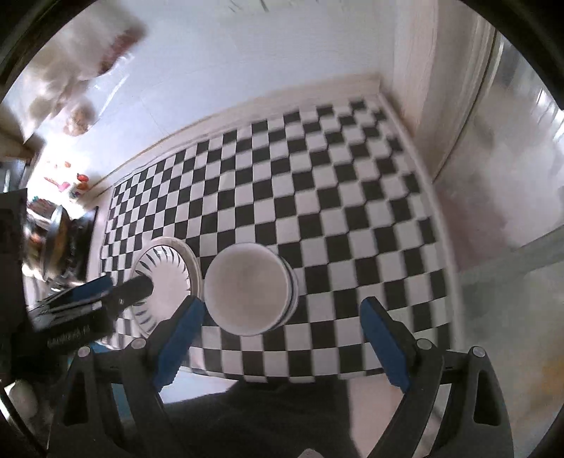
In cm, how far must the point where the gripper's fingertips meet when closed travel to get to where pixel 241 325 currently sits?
14.8

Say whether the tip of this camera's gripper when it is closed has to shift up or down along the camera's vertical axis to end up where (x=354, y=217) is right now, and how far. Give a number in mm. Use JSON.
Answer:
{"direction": "up", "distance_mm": 72}

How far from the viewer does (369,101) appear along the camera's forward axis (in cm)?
40.2

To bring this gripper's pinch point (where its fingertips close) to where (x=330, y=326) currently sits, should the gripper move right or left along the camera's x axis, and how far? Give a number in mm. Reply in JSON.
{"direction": "right", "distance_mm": 74}

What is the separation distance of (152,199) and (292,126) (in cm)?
40.2

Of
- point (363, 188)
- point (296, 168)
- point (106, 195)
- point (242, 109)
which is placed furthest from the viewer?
point (106, 195)

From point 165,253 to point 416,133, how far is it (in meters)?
0.588

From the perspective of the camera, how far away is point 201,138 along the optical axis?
50.9cm

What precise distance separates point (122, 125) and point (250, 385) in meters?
0.692

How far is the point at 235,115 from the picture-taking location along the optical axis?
468mm

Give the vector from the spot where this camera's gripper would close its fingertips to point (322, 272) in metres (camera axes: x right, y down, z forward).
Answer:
(0.062, 0.016, 0.204)

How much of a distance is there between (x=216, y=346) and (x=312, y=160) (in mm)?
389

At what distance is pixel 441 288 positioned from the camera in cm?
26.9

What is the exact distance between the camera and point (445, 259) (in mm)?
279

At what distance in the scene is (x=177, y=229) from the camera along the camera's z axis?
0.443 m

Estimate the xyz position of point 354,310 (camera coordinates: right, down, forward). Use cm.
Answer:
(10.9, 10.7, 30.3)

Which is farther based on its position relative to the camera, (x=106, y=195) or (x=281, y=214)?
(x=106, y=195)

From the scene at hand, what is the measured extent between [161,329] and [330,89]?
54.4cm

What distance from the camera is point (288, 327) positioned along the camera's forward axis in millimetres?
323

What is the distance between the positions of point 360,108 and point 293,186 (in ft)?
0.831

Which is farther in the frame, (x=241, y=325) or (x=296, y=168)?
(x=296, y=168)

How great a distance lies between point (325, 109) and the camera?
1.398 ft

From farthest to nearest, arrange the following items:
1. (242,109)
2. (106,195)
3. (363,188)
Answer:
1. (106,195)
2. (242,109)
3. (363,188)

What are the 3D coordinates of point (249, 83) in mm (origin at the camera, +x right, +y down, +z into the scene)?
(-74, -357, 399)

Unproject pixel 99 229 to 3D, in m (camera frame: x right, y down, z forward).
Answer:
(-0.649, -0.034, 0.570)

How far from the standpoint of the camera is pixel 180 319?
0.091m
